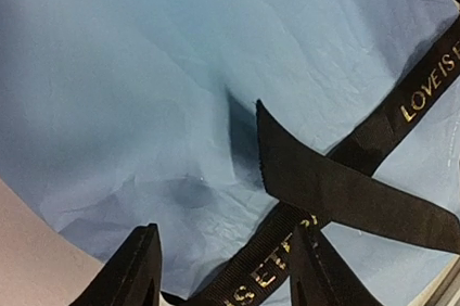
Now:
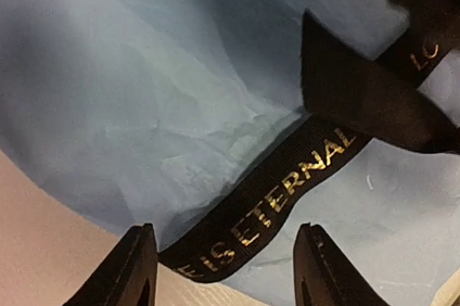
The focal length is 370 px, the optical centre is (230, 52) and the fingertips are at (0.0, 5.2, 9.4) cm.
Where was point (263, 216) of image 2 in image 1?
[279, 260]
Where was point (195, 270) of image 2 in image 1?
out of view
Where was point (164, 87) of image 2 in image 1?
[191, 138]
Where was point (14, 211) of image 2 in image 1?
[5, 236]
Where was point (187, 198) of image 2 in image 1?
[208, 245]
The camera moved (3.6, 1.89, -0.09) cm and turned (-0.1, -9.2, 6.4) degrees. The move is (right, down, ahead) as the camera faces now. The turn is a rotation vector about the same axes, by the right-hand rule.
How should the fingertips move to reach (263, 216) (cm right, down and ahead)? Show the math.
In image 1: (279, 260)
Lens distortion: significant, but it mostly cancels in the depth
Without the rotation = (279, 260) rotated by (0.1, 9.2, -6.4) degrees = (365, 257)
Parallax in x = 365 − 263 = 102 px
Pixels from centre = 365 − 230 = 135 px
Depth = (focal length × move right − pixels from centre × move ahead) ÷ parallax = (370 × 3.6 − 135 × (-0.09)) ÷ 102 = (1332 − (-12.15)) ÷ 102 = 1344.15 ÷ 102 = 13.2 cm
Right of the camera ≈ 1.2 cm
Down from the camera ≈ 6.2 cm
From the fingertips = (right, down, depth) − fingertips = (1.2, 6.2, 13.2) − (0.0, 5.2, 9.4) = (1.2, 1.0, 3.8) cm
Would closing now pinch that exact spot? no
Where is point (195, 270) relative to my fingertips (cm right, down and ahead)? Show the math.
In image 1: out of view, so can't triangulate
Depth ≈ 11.8 cm
Right of the camera ≈ -1.3 cm
Down from the camera ≈ 7.9 cm
From the fingertips = (right, down, depth) − fingertips = (-1.3, 7.9, 11.8) − (0.0, 5.2, 9.4) = (-1.3, 2.7, 2.4) cm
Would closing now pinch that exact spot? no
